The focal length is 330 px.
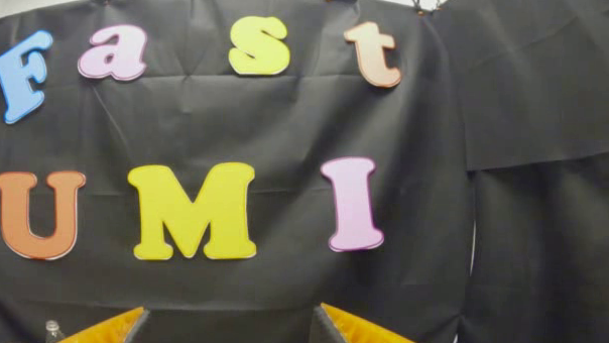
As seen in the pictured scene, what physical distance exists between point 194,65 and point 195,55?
42 millimetres

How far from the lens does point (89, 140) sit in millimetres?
823

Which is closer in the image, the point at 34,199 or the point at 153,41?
the point at 34,199

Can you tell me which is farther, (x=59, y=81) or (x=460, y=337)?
(x=460, y=337)

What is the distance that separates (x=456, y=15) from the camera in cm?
112.7

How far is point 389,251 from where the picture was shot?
0.985m

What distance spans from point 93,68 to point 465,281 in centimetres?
151.2

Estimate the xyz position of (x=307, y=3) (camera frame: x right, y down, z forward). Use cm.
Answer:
(5.3, -75.3, 114.3)

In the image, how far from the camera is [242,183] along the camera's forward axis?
927 mm

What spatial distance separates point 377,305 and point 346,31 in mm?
1085

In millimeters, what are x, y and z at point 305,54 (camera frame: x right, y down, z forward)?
(20, -458, 1076)

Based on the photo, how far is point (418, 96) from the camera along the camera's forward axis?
1.114m

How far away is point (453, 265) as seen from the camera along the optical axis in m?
0.994

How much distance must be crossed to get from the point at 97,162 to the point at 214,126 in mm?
379

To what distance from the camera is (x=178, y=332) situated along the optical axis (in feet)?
2.590

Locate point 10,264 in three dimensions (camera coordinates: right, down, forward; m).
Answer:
(-0.895, 0.335, 0.662)

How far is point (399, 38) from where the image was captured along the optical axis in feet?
3.908

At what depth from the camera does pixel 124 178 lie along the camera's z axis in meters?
0.835

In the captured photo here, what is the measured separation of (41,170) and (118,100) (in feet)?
1.170

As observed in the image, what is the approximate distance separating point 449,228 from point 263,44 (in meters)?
0.937
